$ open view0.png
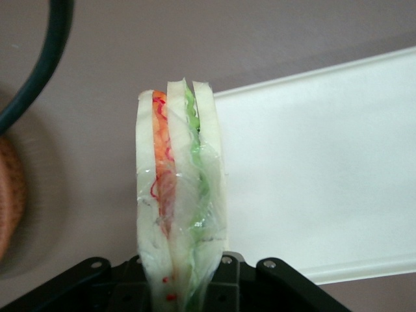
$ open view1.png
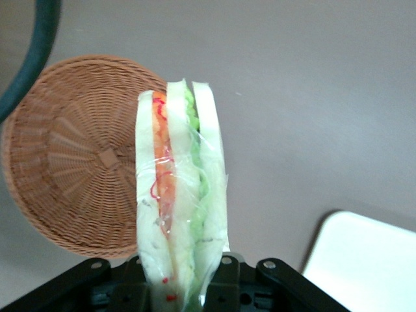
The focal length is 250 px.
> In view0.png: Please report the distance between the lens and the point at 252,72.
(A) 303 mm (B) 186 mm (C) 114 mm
(A)
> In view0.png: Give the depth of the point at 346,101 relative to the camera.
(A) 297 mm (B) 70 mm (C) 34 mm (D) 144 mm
(A)
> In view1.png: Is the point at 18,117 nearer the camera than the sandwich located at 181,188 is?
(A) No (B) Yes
(A)
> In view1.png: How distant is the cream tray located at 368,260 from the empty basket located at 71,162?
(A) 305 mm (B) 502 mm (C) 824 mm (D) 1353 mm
(B)
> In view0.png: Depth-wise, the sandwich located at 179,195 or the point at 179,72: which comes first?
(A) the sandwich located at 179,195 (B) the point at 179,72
(A)
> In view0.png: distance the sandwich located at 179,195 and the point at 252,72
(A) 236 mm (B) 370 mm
(A)
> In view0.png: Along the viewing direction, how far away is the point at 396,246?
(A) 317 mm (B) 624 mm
(A)
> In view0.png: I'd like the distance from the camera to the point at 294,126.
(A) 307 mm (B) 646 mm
(A)
